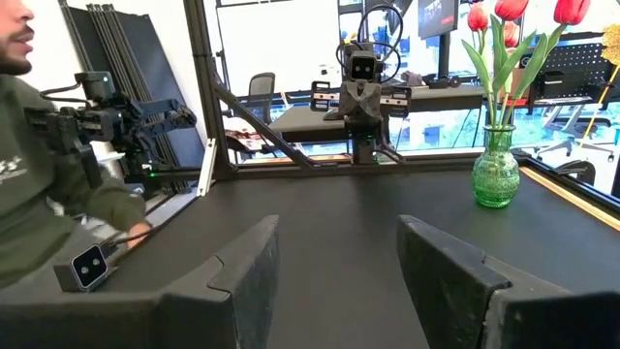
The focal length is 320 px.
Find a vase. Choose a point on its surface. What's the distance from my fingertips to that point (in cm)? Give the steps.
Where the fingertips would meet: pixel (347, 229), depth ~ 10.9 cm
Vase: pixel (496, 166), depth ~ 52.6 cm
Forward = object depth - fingertip depth = 52.6 - 10.9 = 41.7 cm
Right of the fingertips ~ 29.1 cm
Down from the fingertips ~ -3.4 cm
Straight-line distance = sqrt(forward**2 + right**2 + down**2) = sqrt(41.7**2 + 29.1**2 + (-3.4)**2) = 51.0 cm
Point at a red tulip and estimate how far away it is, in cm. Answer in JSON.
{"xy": [572, 15], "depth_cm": 40.0}
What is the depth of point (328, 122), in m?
1.132
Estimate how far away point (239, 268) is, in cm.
6.8
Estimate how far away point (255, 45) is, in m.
3.175
